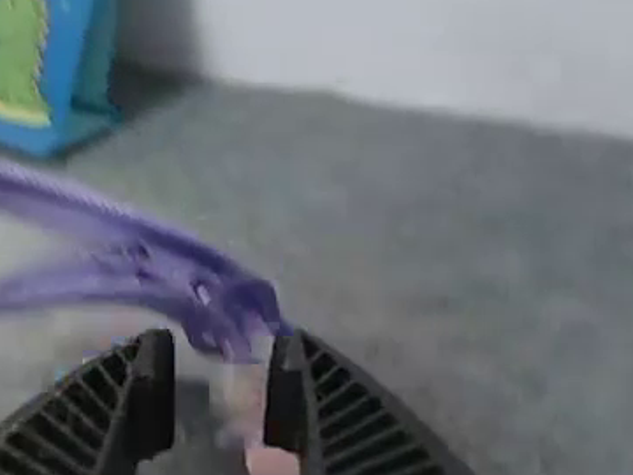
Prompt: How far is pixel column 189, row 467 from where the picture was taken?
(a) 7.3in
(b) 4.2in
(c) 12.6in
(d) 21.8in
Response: c

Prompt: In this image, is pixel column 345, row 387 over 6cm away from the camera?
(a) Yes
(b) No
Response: a

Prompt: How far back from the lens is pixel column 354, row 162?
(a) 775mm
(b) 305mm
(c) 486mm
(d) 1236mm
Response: c

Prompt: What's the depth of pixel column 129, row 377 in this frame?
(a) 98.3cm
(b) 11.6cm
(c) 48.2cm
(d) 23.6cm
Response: b

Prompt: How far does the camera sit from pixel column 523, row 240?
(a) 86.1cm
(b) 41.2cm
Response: b

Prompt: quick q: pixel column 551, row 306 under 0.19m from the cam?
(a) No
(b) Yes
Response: a

